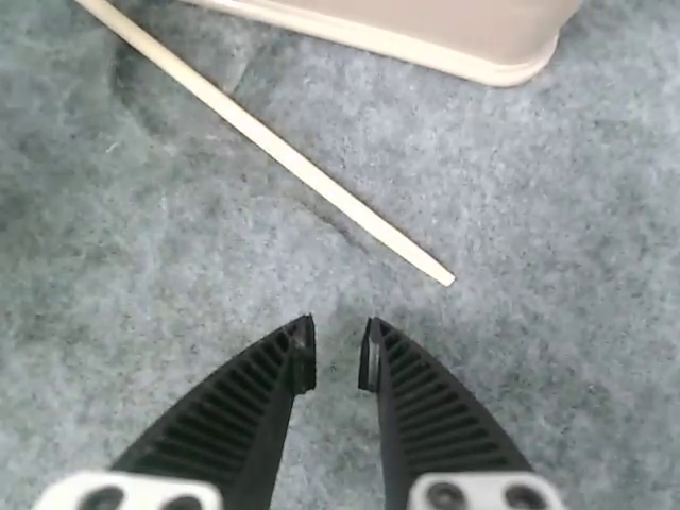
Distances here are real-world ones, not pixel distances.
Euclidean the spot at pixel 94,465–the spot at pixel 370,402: 8 centimeters.
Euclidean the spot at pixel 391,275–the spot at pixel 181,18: 10 centimeters.
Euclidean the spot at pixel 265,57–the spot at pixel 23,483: 14 centimeters.
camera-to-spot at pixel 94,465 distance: 13 centimeters.
